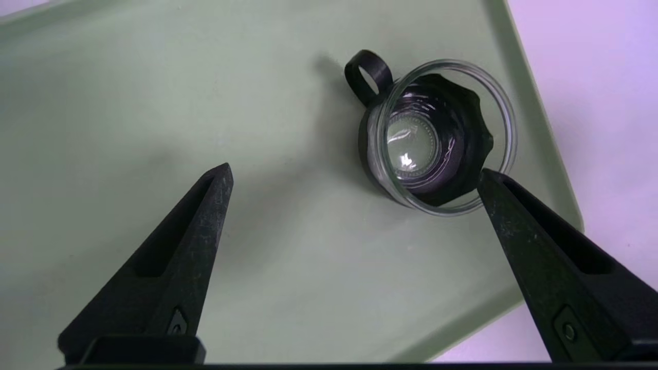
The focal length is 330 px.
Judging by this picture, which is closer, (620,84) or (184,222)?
(184,222)

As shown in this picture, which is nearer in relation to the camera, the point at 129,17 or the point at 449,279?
the point at 129,17

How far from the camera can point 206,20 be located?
0.182 metres

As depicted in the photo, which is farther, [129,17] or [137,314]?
[129,17]

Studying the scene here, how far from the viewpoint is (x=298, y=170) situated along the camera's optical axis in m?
0.197

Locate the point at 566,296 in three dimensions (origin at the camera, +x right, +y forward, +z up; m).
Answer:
(0.056, 0.077, -0.026)

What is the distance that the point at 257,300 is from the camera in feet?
0.641

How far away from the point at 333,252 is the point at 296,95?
0.097 m

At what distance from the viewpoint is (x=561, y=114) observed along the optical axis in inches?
9.24

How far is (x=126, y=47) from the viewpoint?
0.573 ft

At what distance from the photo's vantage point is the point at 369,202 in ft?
0.678

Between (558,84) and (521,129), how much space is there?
0.045 metres

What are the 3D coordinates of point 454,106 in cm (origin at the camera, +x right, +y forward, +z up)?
(7.2, 18.8, 4.6)

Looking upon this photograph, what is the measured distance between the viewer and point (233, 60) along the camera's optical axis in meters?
0.186

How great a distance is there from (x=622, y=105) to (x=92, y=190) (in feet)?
1.176

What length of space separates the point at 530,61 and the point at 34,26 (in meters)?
0.293

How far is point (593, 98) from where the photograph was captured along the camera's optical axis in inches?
9.44

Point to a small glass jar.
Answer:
(436, 135)
